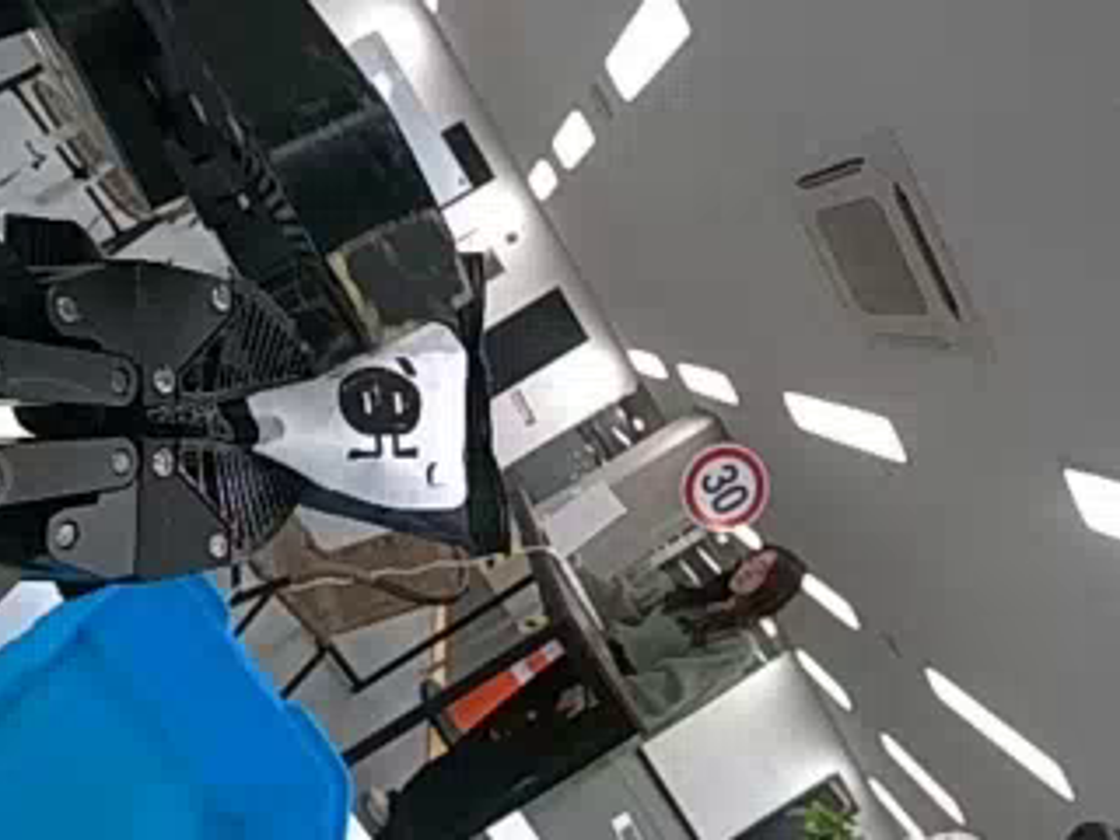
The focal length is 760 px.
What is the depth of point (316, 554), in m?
1.792
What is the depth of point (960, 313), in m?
2.825
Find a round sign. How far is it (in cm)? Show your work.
Pixel: (726, 481)
Edges: (684, 488), (768, 488)
Span in the image = 768 - 684 = 84 px
Physical span ≈ 42.5 cm
Depth = focal length · physical span / span in the image = 760 · 42.5 / 84 = 384.5 cm
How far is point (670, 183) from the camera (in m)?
4.502
